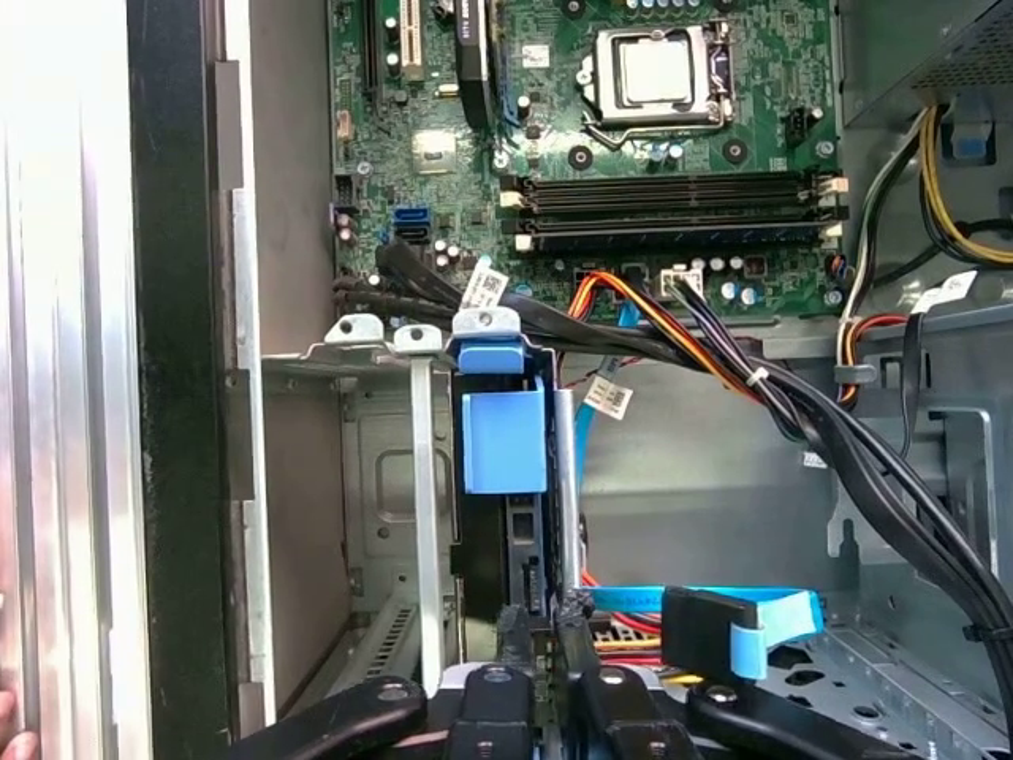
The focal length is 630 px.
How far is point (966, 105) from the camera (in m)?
0.294
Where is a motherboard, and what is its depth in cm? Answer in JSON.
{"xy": [550, 141], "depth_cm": 30.4}
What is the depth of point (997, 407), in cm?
21.0
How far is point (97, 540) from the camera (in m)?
0.321
